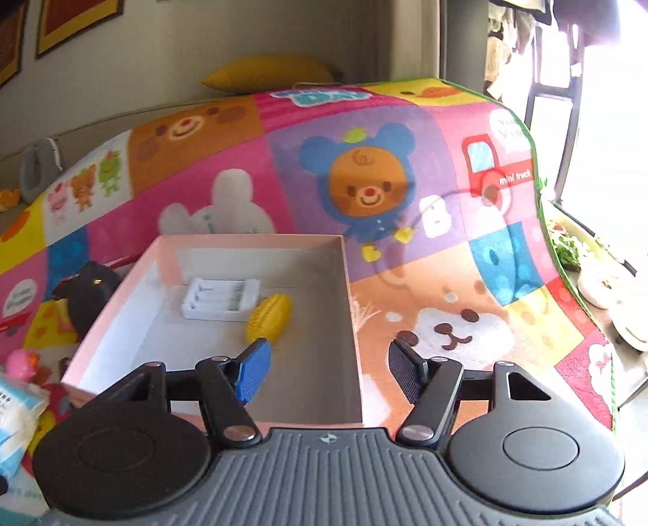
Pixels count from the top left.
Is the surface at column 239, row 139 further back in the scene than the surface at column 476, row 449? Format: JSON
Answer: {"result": true}
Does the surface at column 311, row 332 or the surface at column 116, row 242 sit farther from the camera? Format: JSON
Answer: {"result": "surface at column 116, row 242"}
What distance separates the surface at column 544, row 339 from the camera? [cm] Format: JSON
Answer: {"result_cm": 27.1}
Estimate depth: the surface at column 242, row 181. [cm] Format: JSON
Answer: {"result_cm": 32.6}
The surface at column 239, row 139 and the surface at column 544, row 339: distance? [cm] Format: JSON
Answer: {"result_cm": 42.4}
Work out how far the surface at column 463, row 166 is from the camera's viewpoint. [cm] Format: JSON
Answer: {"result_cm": 32.7}
